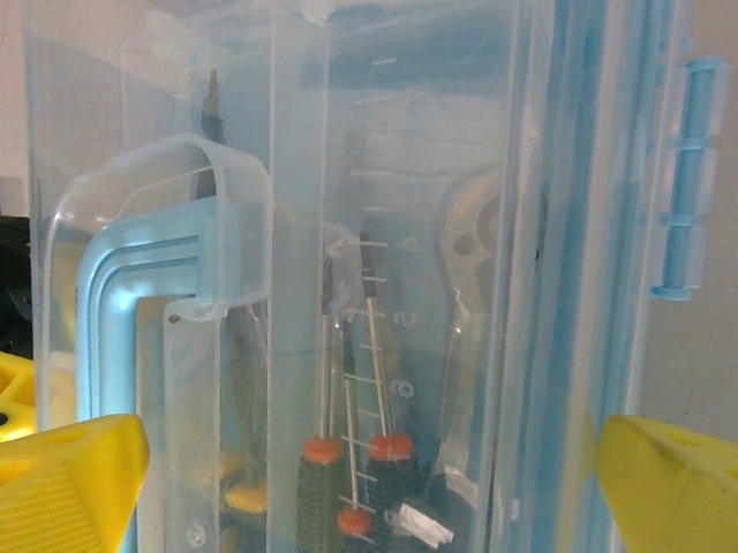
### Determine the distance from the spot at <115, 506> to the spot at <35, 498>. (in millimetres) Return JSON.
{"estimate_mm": 22}

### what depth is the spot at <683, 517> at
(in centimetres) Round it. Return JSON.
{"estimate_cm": 7}

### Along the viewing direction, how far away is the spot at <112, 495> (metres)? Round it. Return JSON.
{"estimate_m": 0.08}

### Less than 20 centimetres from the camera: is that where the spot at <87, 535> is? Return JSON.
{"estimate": true}

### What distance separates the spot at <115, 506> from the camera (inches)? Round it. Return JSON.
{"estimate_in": 3}

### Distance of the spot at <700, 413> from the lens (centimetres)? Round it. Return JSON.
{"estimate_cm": 15}

